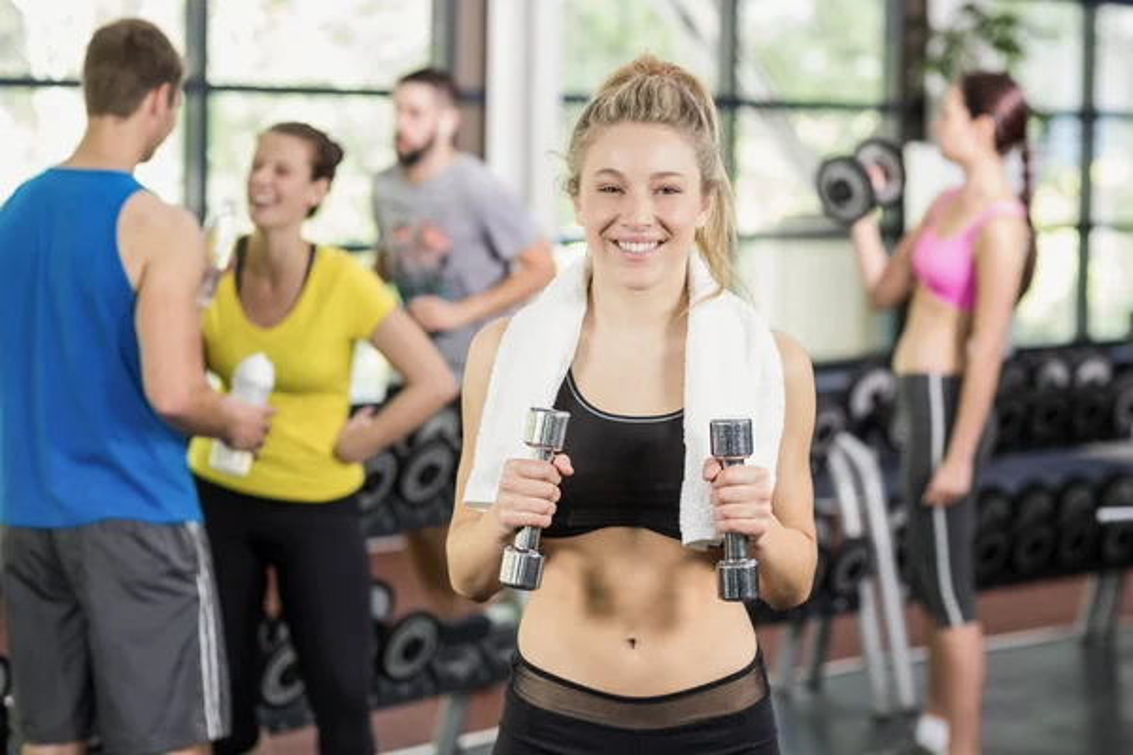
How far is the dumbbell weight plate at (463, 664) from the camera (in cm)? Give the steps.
Opposite edges: (429, 667), (485, 667)
True size ≈ 12.0 cm
Apparent size = 485 − 429 = 56 px
Focal length ≈ 1820 px
Depth = focal length × true size / apparent size = 1820 × 12.0 / 56 = 390.0 cm
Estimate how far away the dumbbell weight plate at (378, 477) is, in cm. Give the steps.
Opposite edges: (385, 450), (370, 511)
True size ≈ 13.5 cm
Apparent size = √((385 − 370)² + (511 − 450)²) = 63 px
Depth = focal length × true size / apparent size = 1820 × 13.5 / 63 = 390.0 cm
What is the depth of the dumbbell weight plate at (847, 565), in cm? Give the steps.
Opposite edges: (862, 538), (839, 597)
True size ≈ 15.8 cm
Apparent size = √((862 − 839)² + (597 − 538)²) = 63 px
Depth = focal length × true size / apparent size = 1820 × 15.8 / 63 = 456.4 cm
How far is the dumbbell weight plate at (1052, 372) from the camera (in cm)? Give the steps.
Opposite edges: (1034, 373), (1071, 373)
True size ≈ 11.0 cm
Apparent size = 1071 − 1034 = 37 px
Depth = focal length × true size / apparent size = 1820 × 11.0 / 37 = 541.1 cm
